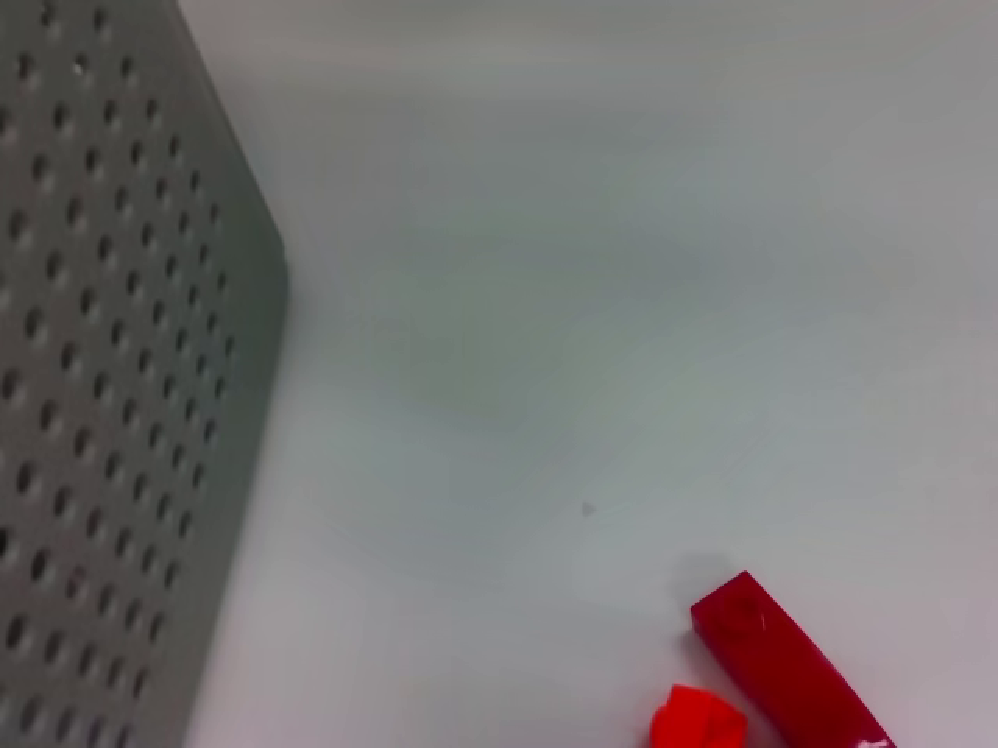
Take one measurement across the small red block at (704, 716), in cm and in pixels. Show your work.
Actual size ≈ 1.8 cm
Opposite edges: (654, 716), (744, 716)
Size in the image = 744 - 654 = 90 px
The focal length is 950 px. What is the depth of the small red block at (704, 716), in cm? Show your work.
Distance = focal length * actual size / size in the image = 950 * 1.8 / 90 = 19.0 cm
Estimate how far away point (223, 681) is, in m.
0.21
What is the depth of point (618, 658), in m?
0.21
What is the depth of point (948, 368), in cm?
22.9
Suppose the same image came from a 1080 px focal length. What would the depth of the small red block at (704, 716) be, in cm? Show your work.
Distance = focal length * actual size / size in the image = 1080 * 1.8 / 90 = 21.6 cm
